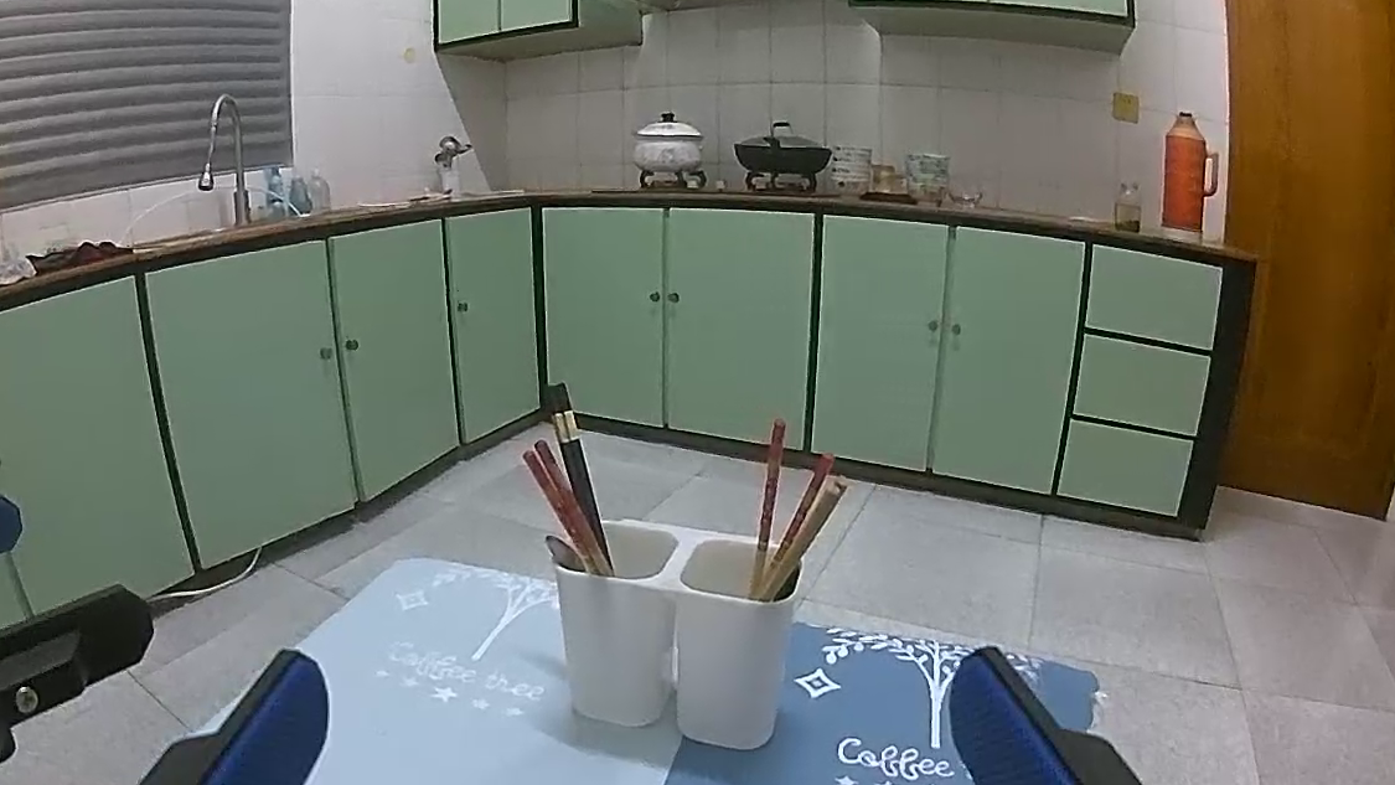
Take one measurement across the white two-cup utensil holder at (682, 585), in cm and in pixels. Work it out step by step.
Actual span ≈ 14.2 cm
Edges: (560, 610), (785, 652)
Apparent span = √((785 - 560)² + (652 - 610)²) = 229 px
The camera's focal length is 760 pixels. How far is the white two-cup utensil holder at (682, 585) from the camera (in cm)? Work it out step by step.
Depth = focal length · actual span / apparent span = 760 · 14.2 / 229 = 47.1 cm
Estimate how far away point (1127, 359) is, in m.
1.64
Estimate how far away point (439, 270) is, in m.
2.05
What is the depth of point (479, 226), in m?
2.18
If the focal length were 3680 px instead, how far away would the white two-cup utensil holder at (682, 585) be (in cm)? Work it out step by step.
Depth = focal length · actual span / apparent span = 3680 · 14.2 / 229 = 228.2 cm
